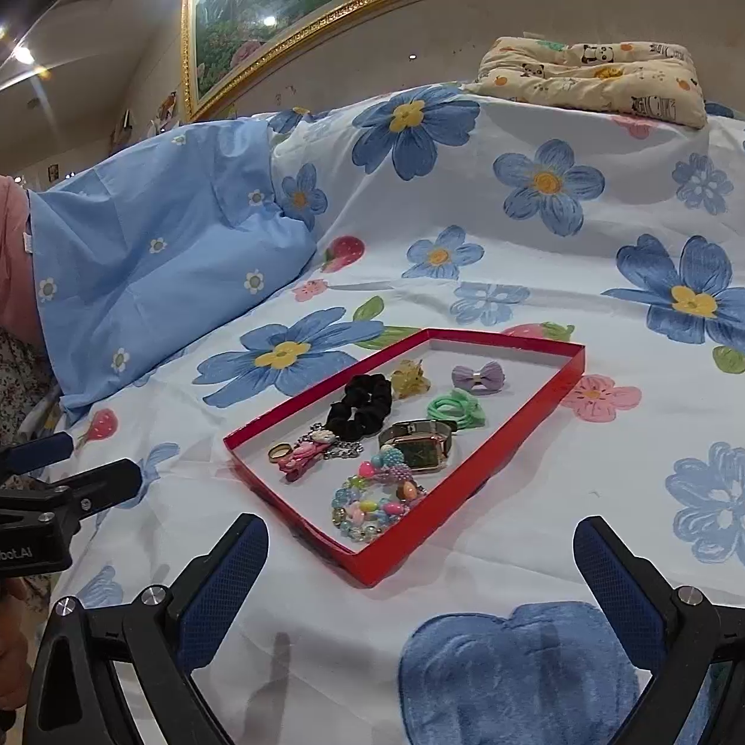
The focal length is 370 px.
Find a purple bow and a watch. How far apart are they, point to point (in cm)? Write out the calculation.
Purple bow: pixel (485, 382), depth ≈ 33.7 cm
Watch: pixel (422, 441), depth ≈ 25.1 cm
Gap in the image plane ≈ 7.7 cm
Depth gap = 33.7 - 25.1 = 8.6 cm
Straight-line distance = sqrt(gap in the image plane^2 + depth gap^2) = sqrt(7.7^2 + 8.6^2) = 11.5 cm
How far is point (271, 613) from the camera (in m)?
0.15
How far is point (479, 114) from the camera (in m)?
0.48
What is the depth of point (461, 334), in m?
0.43
